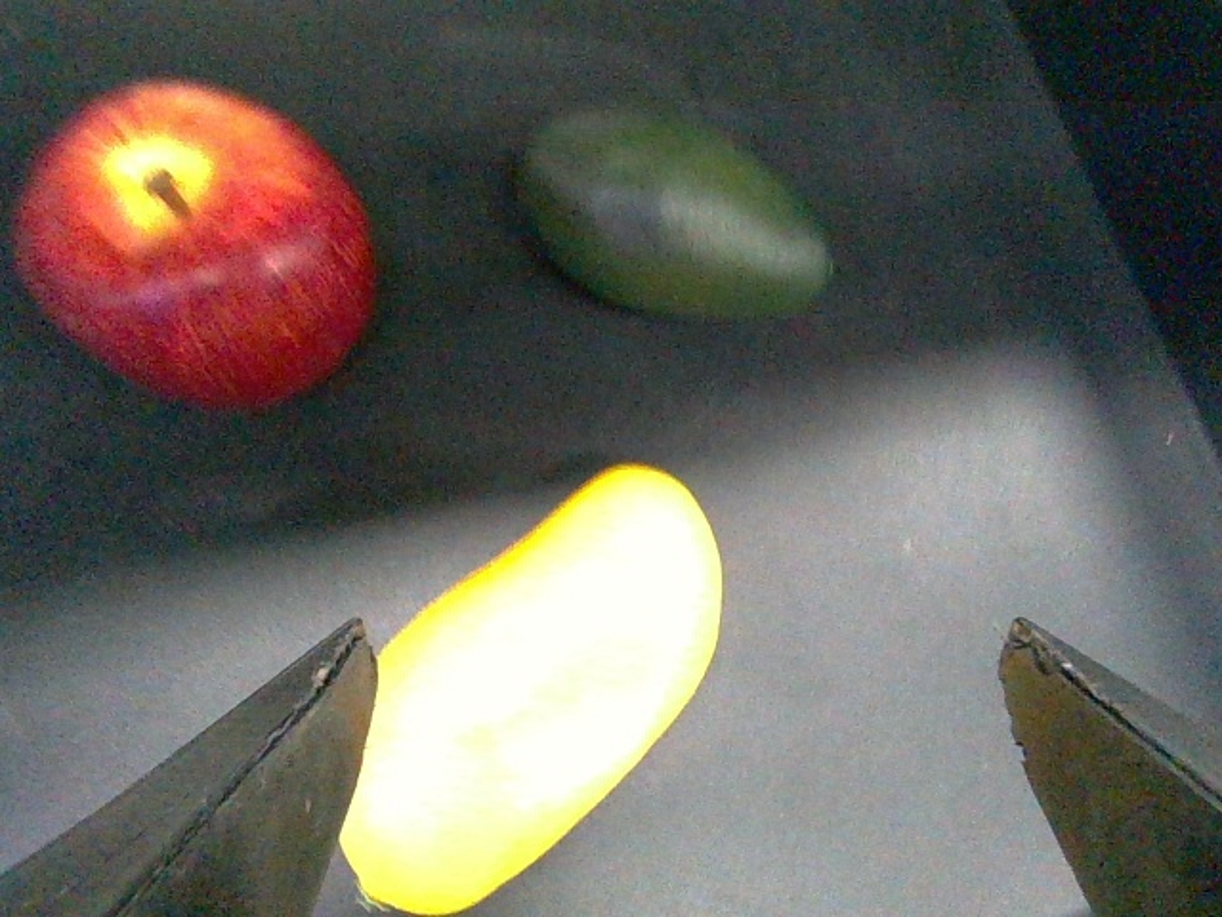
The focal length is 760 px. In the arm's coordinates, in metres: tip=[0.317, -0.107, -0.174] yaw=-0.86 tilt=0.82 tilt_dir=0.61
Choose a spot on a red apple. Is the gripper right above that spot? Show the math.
Red apple: pixel (193, 237)
Spot straight below the gripper: (614, 658)
Offset right in the image ≈ -0.089 m
Offset up in the image ≈ 0.079 m
Image right, in the arm's axes = (cos(yaw), sin(yaw)) = (cos(-0.86), sin(-0.86)) = (0.652, -0.758)
Image up, in the arm's axes = (-sin(yaw), cos(yaw)) = (0.758, 0.652)
Move = offset right × image right + offset up × image up = -0.089 × (0.652, -0.758) + 0.079 × (0.758, 0.652) = (0.002, 0.119) m
Target = tip + move = (0.317, -0.107) + (0.002, 0.119) = (0.319, 0.012) m
Length of the move = √(0.002² + 0.119²) = 0.119 m
Lined up (within 0.02 m)? 0.119 ≥ 0.02, so no
